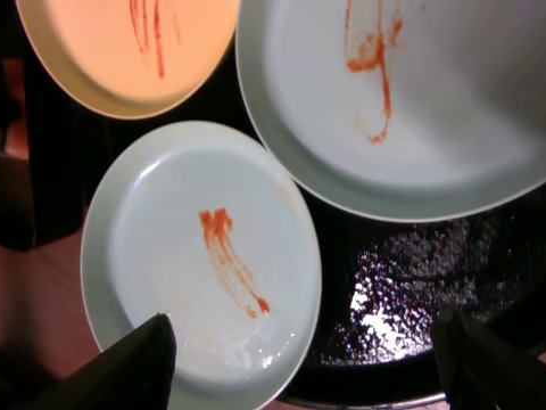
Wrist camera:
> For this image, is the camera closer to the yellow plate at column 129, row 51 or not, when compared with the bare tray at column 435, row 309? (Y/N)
N
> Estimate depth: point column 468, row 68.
The camera sees point column 468, row 68 at a depth of 164 millimetres.
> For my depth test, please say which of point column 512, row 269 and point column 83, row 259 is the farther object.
Of point column 512, row 269 and point column 83, row 259, the more remote from the camera is point column 83, row 259.
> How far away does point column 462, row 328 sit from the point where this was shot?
Point column 462, row 328 has a depth from the camera of 77 millimetres.
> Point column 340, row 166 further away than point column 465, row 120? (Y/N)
Y
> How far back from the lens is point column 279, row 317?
From the lens, point column 279, row 317 is about 220 millimetres away.
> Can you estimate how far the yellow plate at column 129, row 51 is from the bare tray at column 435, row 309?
Going straight from the bare tray at column 435, row 309 to the yellow plate at column 129, row 51 covers 258 millimetres.
